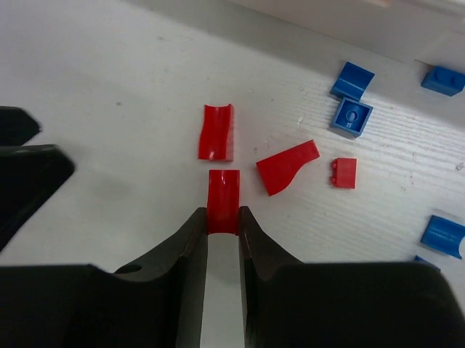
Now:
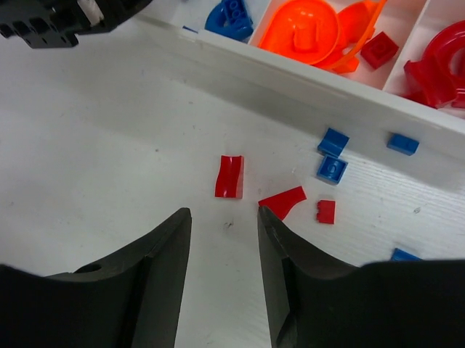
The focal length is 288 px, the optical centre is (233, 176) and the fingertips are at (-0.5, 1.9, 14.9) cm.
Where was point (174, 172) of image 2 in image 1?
[144, 131]
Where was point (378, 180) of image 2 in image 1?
[411, 129]
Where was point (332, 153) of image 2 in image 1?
[351, 95]
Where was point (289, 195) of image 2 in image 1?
[294, 154]
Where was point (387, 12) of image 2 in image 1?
out of view
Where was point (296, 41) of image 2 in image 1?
out of view
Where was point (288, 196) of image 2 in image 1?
[293, 156]
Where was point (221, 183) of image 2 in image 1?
[206, 142]
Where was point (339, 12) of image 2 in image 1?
out of view
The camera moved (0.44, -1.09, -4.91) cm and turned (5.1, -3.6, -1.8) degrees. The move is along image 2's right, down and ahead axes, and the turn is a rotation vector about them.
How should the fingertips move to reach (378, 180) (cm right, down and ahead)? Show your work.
Match in image 1: (411, 129)
Lens distortion: small
Corrected for the turn = (411, 129) rotated by (-5.1, 3.6, 1.8) degrees = (436, 160)
Parallax in x = 436 - 378 = 58 px
Pixels from centre = 436 - 233 = 203 px
Depth = (focal length · move right - pixels from centre · move ahead) / parallax = (288 · 0.44 - 203 · (-4.91)) / 58 = (126.72 - (-996.73)) / 58 = 1123.45 / 58 = 19.4 cm
Right of the camera = (x - centre x) · depth / focal length = (378 - 233) · 19.4 / 288 = 9.8 cm
Down from the camera = (y - centre y) · depth / focal length = (180 - 176) · 19.4 / 288 = 0.3 cm
Offset = (right, down, depth) - fingertips = (9.8, 0.3, 19.4) - (-0.5, 1.9, 14.9) = (10.3, -1.6, 4.5) cm
Would closing now pinch that exact spot? no
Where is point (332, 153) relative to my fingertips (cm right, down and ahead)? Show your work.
Match in image 1: (351, 95)
Lens distortion: small
Corrected for the turn = (351, 95) rotated by (-5.1, 3.6, 1.8) degrees = (372, 124)
Parallax in x = 372 - 332 = 40 px
Pixels from centre = 372 - 233 = 139 px
Depth = (focal length · move right - pixels from centre · move ahead) / parallax = (288 · 0.44 - 139 · (-4.91)) / 40 = (126.72 - (-682.49)) / 40 = 809.21 / 40 = 20.2 cm
Right of the camera = (x - centre x) · depth / focal length = (332 - 233) · 20.2 / 288 = 6.9 cm
Down from the camera = (y - centre y) · depth / focal length = (153 - 176) · 20.2 / 288 = -1.6 cm
Offset = (right, down, depth) - fingertips = (6.9, -1.6, 20.2) - (-0.5, 1.9, 14.9) = (7.4, -3.5, 5.3) cm
Would closing now pinch that exact spot? no
